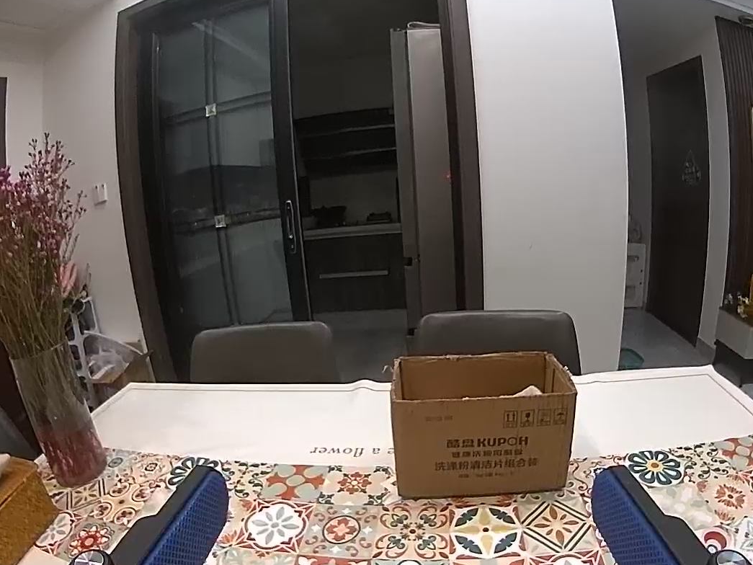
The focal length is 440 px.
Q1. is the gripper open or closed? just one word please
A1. open

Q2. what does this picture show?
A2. it shows a robot gripper's view of a dining table with a brown cardboard box and a vase of flowers on it, in front of a dark kitchen doorway.

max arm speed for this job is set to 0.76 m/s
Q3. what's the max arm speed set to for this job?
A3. the max arm speed is set to 0.76 m/s.

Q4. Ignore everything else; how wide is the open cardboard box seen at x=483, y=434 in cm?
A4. The open cardboard box seen at x=483, y=434: about 22.9 centimetres.

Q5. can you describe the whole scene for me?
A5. an open cardboard box sits on a dining table with a colorful patterned tile-style cover, and two dark chairs are tucked in behind it. a glass vase of dried-looking purple flowers stands on the left, and two blue gripper fingers reach in from the bottom. behind the table, a dark-framed sliding glass door opens onto a dim kitchen with a tall fridge.

